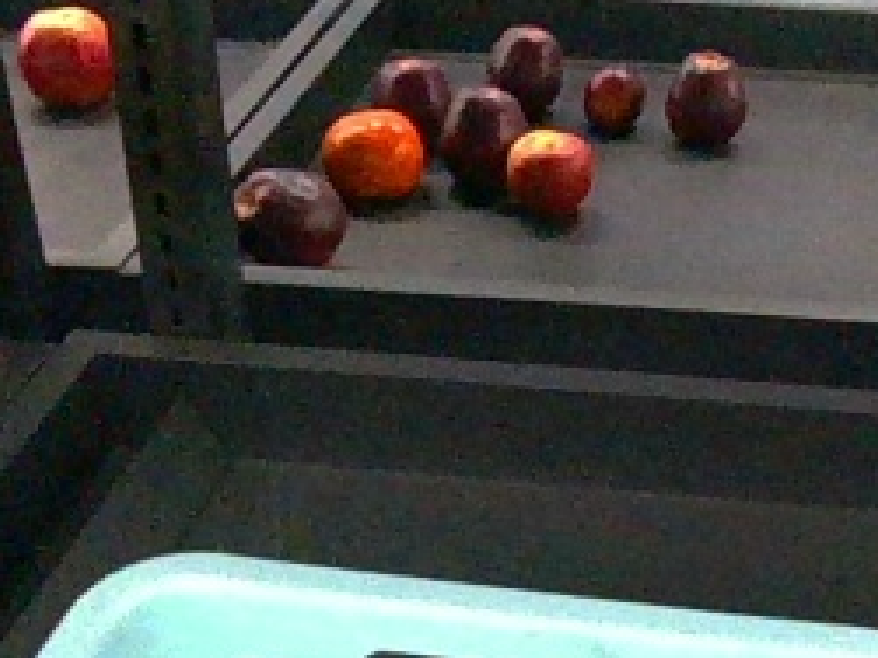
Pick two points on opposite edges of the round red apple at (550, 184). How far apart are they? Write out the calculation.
Actual span: about 7.5 cm
Edge pixels: (550, 131), (550, 218)
Span in the image = 218 - 131 = 87 px
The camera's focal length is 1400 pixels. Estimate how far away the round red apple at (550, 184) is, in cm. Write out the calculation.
Distance from the camera = focal length * actual span / span in the image = 1400 * 7.5 / 87 = 120.7 cm
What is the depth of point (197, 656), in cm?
47.2
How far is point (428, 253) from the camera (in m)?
1.15
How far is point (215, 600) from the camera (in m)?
0.46
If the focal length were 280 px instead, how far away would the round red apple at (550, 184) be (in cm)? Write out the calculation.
Distance from the camera = focal length * actual span / span in the image = 280 * 7.5 / 87 = 24.1 cm
